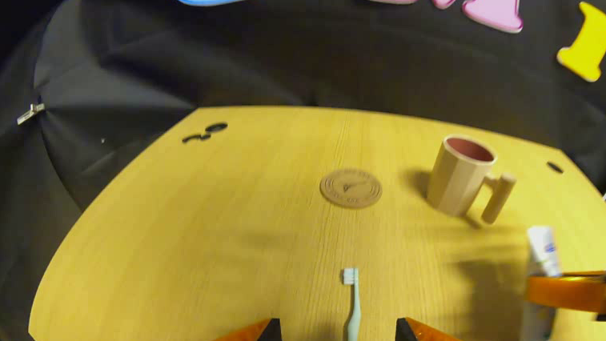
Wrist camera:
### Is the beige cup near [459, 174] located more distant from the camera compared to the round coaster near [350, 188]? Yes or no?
No

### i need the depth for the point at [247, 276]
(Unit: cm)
Approximately 25.1 cm

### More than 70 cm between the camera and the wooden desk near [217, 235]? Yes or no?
No

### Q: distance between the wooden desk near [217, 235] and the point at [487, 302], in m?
Approximately 0.338 m

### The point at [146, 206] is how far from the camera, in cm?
Approximately 36.0 cm

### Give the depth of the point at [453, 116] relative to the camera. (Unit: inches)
Approximately 21.2 in

